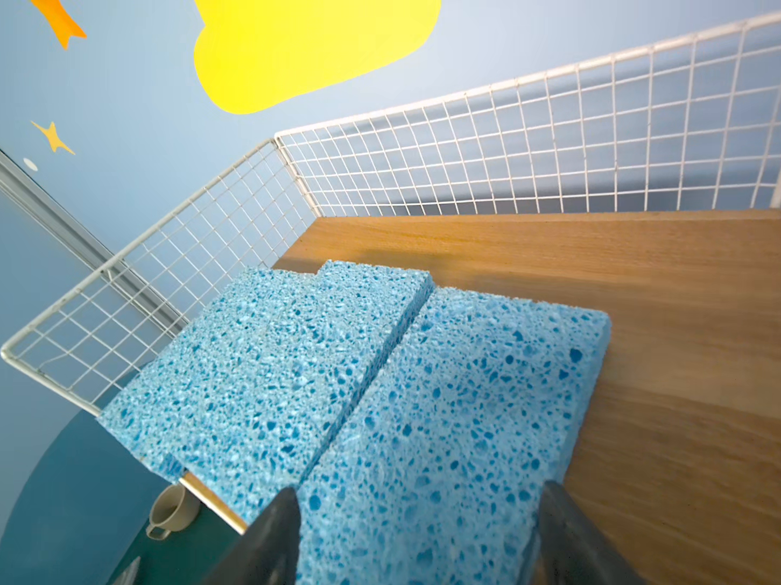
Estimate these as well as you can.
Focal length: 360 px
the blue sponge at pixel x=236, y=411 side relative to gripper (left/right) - Left
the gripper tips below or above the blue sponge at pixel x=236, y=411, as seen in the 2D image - Below
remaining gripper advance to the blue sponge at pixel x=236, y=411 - 6.0 centimeters
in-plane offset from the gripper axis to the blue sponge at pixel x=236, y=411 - 7.8 centimeters to the left and 2.3 centimeters down
